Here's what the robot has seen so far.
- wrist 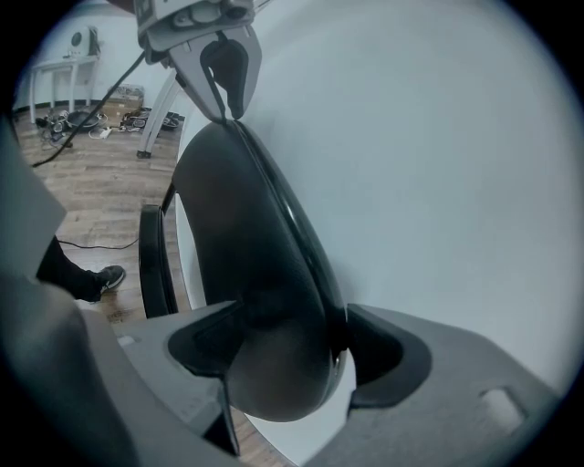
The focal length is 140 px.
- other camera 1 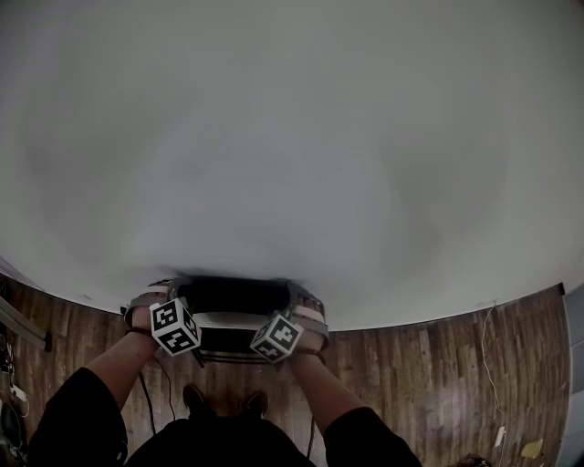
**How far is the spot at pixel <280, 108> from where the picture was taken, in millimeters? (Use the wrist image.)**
153

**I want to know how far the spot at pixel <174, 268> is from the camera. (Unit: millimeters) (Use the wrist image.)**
701

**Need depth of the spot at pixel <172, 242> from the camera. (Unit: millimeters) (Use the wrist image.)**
745

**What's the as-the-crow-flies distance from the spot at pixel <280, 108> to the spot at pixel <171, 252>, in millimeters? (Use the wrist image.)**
996

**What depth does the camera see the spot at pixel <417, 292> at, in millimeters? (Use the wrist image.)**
89

